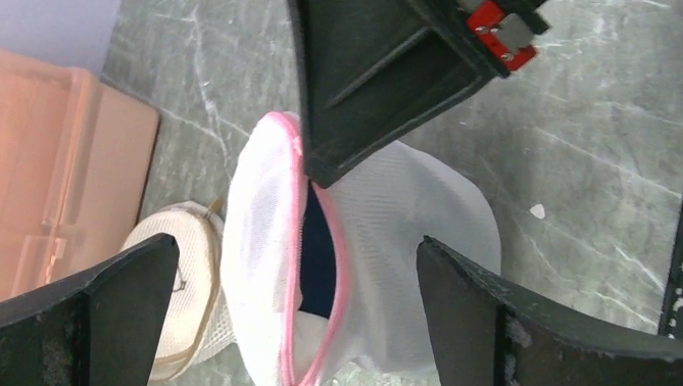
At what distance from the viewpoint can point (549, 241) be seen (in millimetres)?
295

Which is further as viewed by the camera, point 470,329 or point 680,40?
point 680,40

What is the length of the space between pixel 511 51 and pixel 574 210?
211 millimetres

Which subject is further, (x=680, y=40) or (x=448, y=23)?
(x=680, y=40)

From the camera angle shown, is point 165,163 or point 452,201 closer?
point 452,201

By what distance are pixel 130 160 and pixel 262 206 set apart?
382 millimetres

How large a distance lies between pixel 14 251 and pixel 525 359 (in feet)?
1.596

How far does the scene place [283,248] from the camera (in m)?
0.175

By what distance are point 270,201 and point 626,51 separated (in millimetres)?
253

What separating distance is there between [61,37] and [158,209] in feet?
1.022

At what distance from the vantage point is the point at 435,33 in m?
0.131

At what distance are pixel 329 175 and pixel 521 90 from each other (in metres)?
0.209

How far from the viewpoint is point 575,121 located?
299mm

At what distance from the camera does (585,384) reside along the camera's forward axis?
6.0cm

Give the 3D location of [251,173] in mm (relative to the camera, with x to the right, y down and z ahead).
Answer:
(-43, -10, 209)

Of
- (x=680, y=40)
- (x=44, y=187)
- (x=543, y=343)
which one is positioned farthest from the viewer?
(x=44, y=187)

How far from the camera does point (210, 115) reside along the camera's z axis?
1.625 ft

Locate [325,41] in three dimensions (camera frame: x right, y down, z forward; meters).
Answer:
(-0.005, -0.049, 0.142)

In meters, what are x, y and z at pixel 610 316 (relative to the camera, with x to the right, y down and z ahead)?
(0.159, 0.073, 0.271)

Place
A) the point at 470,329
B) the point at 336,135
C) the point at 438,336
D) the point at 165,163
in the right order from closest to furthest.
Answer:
the point at 470,329 < the point at 438,336 < the point at 336,135 < the point at 165,163

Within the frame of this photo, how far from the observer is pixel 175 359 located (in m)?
0.413

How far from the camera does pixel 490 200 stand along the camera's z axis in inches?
12.53

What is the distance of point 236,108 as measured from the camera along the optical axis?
475 mm
